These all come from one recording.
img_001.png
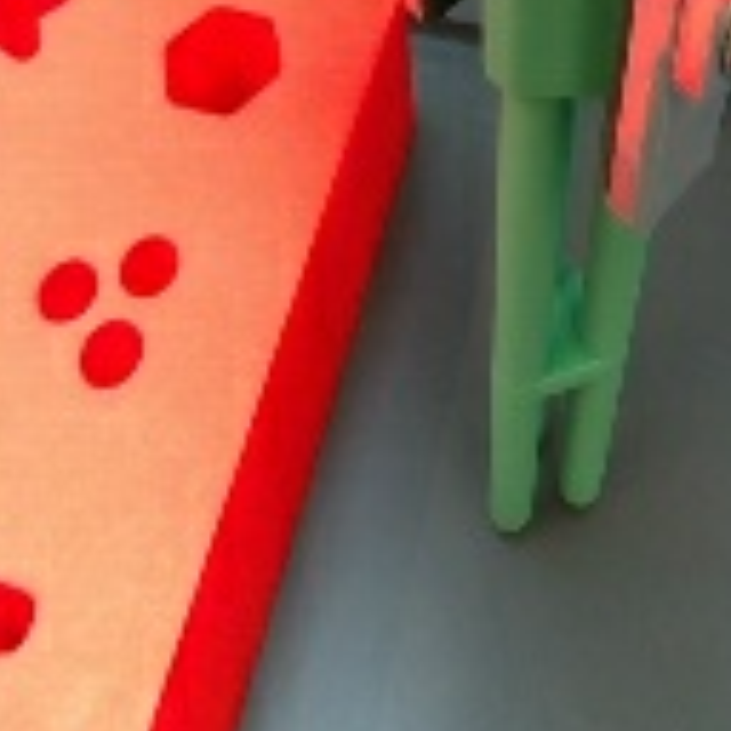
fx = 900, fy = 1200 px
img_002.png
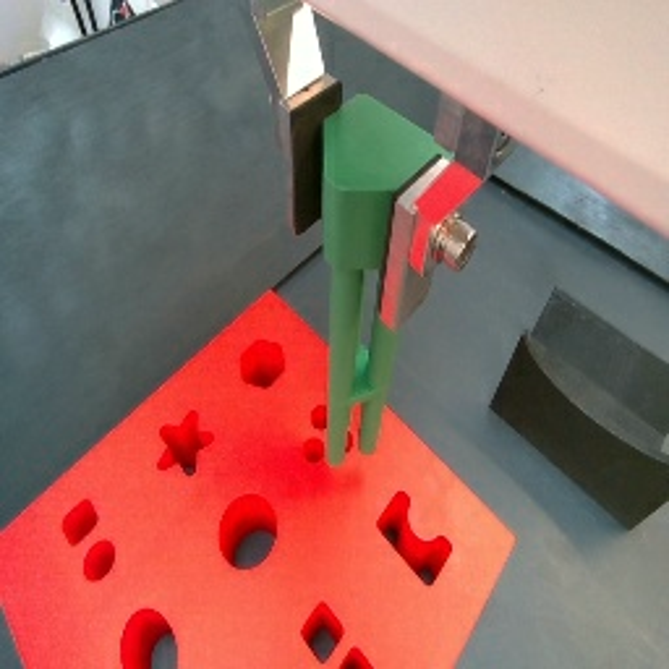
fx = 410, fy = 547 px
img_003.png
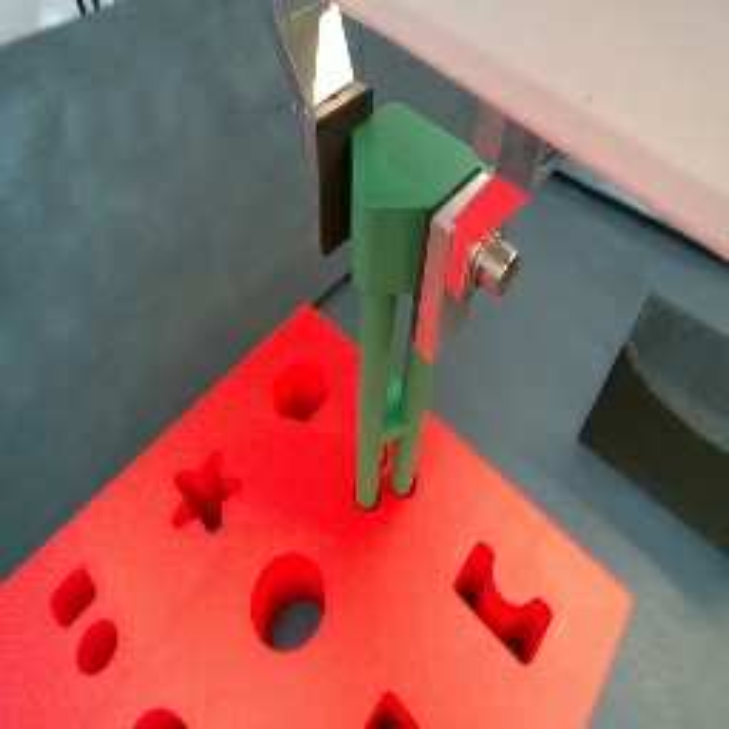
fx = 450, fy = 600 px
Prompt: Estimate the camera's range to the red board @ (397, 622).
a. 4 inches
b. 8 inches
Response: b. 8 inches

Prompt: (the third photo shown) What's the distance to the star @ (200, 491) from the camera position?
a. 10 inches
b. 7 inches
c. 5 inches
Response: a. 10 inches

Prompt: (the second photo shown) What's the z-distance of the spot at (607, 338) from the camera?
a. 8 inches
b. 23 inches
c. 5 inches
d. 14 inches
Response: d. 14 inches

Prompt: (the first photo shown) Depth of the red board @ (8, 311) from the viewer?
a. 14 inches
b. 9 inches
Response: b. 9 inches

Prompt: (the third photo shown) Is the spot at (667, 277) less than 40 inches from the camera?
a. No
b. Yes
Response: b. Yes

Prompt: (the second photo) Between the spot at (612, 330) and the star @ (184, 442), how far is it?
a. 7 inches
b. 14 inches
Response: b. 14 inches

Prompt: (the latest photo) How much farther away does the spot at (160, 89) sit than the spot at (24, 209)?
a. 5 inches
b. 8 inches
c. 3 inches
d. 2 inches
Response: d. 2 inches

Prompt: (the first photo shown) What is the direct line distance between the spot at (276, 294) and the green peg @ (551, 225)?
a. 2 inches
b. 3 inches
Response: b. 3 inches

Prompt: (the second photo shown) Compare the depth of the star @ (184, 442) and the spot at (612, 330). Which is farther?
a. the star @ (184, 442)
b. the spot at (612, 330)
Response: b. the spot at (612, 330)

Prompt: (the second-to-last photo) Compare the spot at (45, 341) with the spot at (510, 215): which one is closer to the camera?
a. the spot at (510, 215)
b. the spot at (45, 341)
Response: b. the spot at (45, 341)

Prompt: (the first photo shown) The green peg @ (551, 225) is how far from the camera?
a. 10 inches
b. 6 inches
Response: b. 6 inches

